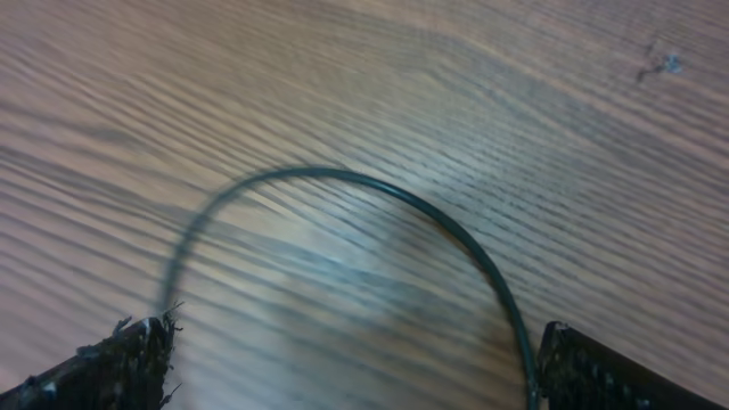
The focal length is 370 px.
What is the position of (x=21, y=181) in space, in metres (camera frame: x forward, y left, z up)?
(0.181, 0.168, 0.011)

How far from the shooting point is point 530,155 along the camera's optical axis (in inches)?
5.88

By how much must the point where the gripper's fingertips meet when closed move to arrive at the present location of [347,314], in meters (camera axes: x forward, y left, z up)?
(0.057, 0.005, -0.011)

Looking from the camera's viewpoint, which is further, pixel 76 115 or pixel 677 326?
pixel 76 115

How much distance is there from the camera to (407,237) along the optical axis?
0.152 metres

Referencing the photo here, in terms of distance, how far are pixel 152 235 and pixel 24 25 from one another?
136 millimetres

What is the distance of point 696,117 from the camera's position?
5.60 inches

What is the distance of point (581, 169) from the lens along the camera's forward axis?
14.6 cm

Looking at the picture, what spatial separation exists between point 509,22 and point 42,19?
23.2 centimetres

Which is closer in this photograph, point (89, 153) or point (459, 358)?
point (459, 358)

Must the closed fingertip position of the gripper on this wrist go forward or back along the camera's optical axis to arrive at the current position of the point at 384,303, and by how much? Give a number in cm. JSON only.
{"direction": "forward", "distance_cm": 5.6}

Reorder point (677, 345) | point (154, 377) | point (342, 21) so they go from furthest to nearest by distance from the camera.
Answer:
point (342, 21) → point (677, 345) → point (154, 377)

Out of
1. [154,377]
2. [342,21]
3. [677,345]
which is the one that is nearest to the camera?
[154,377]

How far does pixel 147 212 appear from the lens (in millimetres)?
170

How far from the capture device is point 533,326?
142mm

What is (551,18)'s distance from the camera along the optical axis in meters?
0.154

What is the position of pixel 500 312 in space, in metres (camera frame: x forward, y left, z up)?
(0.144, -0.054, -0.043)

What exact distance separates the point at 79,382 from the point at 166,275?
10.9 centimetres

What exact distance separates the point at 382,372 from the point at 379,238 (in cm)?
5.4

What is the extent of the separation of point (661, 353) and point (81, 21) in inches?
11.76

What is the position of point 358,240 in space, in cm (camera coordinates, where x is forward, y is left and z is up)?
(15.5, 0.1, -1.6)

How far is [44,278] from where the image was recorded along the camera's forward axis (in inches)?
6.82

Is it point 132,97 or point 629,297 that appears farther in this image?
point 132,97

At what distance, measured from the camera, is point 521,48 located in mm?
155

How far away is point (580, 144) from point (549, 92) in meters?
0.024

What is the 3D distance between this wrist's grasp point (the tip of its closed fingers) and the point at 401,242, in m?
0.063

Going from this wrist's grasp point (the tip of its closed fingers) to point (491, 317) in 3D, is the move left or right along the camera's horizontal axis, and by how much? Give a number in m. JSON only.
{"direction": "right", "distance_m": 0.051}
